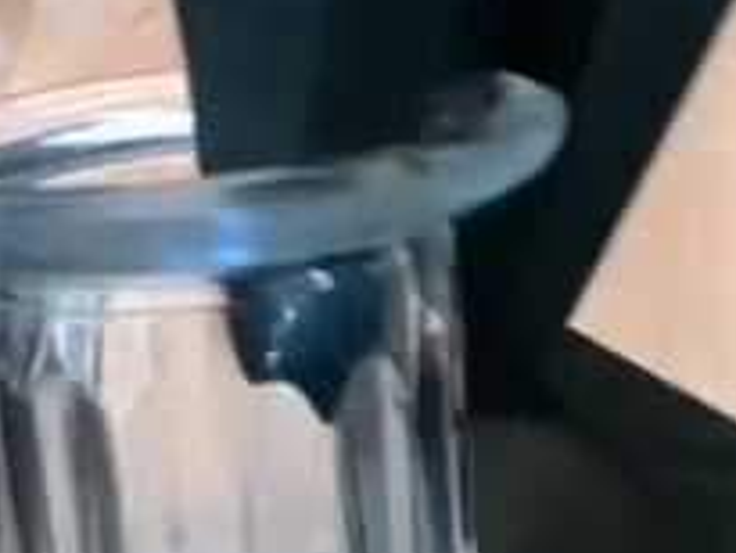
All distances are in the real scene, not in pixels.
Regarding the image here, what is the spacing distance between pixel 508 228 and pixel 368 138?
15 millimetres

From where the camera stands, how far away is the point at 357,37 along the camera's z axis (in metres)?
0.080

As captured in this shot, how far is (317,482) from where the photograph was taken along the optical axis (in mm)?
86

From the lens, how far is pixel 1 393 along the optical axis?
0.272 feet

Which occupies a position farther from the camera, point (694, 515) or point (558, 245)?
point (558, 245)

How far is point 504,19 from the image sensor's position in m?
0.095

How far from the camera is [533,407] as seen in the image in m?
0.089

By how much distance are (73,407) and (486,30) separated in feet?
0.144

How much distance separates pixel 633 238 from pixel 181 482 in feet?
1.183

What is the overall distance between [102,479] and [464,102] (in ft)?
0.125

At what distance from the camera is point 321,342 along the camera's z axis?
8.3 cm

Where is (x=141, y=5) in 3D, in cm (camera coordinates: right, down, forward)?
(-11.0, -13.3, 55.7)

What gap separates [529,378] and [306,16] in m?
0.032

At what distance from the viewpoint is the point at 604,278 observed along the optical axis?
42.5cm

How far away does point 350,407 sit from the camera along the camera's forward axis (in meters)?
0.085

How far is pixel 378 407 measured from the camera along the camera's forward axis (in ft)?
0.282

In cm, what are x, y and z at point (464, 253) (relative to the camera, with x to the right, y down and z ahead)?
(0.7, -0.2, 9.3)

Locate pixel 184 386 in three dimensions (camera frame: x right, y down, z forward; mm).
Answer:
(-13, 8, 82)
